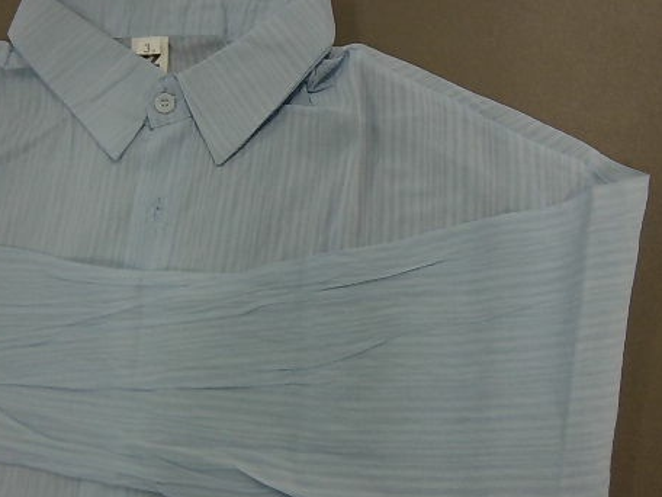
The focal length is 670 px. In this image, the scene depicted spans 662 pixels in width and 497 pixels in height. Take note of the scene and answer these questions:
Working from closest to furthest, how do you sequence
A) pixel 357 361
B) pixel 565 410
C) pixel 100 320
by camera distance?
pixel 565 410, pixel 357 361, pixel 100 320

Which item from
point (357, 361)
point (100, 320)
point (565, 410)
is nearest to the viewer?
point (565, 410)

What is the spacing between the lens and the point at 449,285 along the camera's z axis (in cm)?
36.4

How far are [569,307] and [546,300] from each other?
1.2 centimetres

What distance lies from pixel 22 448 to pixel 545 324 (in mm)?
295

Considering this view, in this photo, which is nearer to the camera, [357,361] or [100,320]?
[357,361]

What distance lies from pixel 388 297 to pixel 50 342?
7.79 inches

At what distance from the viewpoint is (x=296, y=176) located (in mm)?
388

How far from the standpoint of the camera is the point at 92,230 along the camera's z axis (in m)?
0.399

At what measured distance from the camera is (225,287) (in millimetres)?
382

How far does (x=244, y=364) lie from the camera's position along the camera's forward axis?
1.218 ft

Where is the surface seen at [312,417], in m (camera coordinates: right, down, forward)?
(-0.010, 0.090, 0.360)

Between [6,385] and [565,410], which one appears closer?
[565,410]

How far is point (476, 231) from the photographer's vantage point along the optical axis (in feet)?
1.205

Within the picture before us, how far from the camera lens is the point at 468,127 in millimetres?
378

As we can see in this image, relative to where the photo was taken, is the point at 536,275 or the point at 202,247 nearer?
the point at 536,275

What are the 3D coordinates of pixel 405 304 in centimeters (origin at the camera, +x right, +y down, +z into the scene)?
(4.0, 3.0, 36.6)

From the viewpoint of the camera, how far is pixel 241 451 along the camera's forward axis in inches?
14.20

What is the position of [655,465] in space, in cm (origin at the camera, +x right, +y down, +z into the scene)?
(15.8, 10.6, 33.7)

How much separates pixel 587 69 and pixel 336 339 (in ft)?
0.676

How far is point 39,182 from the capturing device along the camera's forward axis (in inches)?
16.15

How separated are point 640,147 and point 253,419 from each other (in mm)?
255

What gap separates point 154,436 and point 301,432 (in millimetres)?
82
